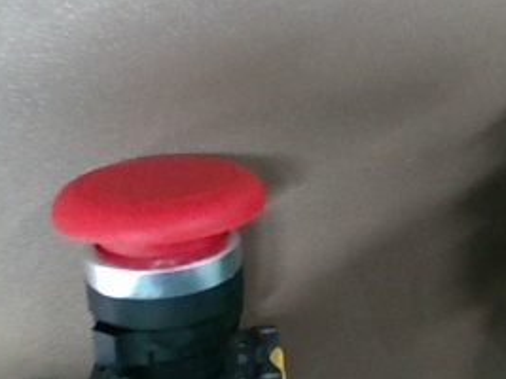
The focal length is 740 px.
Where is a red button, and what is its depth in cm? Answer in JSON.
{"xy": [148, 209], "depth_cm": 12.8}
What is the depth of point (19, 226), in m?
0.155
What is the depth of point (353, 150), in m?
0.158
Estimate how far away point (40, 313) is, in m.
0.159
